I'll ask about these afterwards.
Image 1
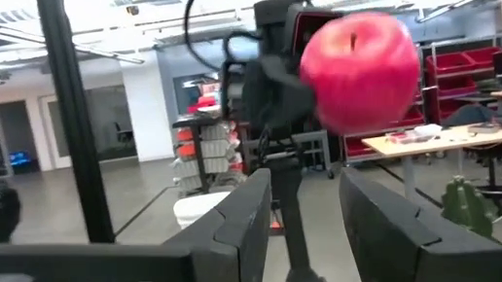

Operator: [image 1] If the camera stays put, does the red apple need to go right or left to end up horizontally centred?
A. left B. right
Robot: A.
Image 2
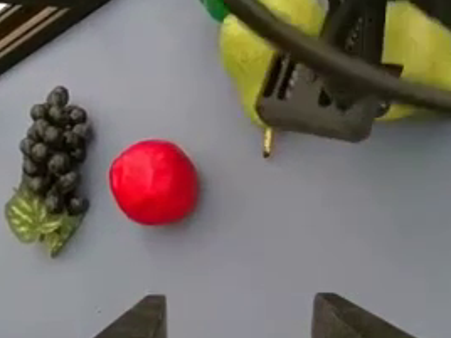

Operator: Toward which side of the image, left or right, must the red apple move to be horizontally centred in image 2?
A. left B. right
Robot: B.
